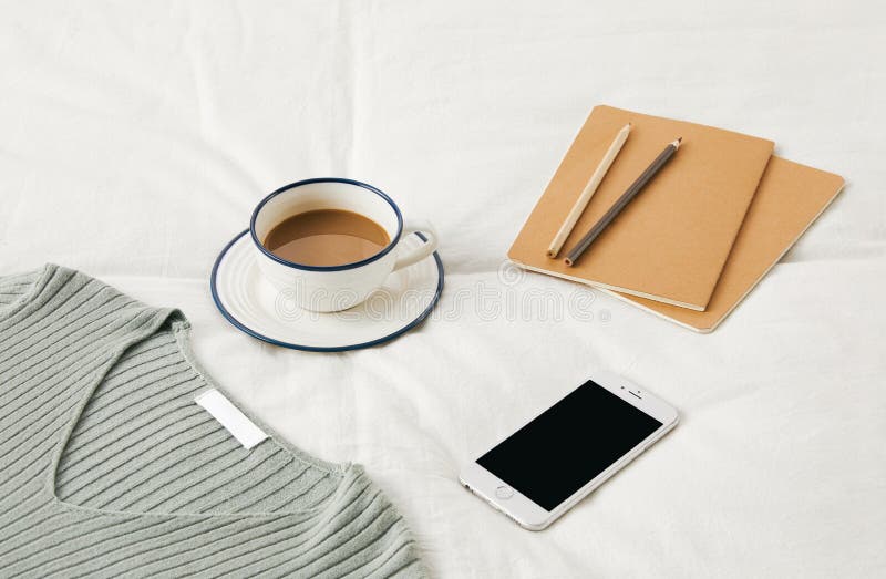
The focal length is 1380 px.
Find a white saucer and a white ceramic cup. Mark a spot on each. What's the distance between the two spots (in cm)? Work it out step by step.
White saucer: at (321, 327), depth ~ 88.9 cm
White ceramic cup: at (333, 277), depth ~ 86.3 cm
Offset across the image ~ 3.3 cm
Depth offset = 88.9 - 86.3 = 2.6 cm
Total distance = sqrt(offset across the image**2 + depth offset**2) = sqrt(3.3**2 + 2.6**2) = 4.2 cm
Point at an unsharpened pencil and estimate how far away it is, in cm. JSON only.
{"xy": [588, 192], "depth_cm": 98.5}
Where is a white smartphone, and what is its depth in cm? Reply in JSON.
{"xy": [569, 451], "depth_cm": 81.8}
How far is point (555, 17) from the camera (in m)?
1.17
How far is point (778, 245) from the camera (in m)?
0.95
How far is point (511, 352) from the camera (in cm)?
88.0
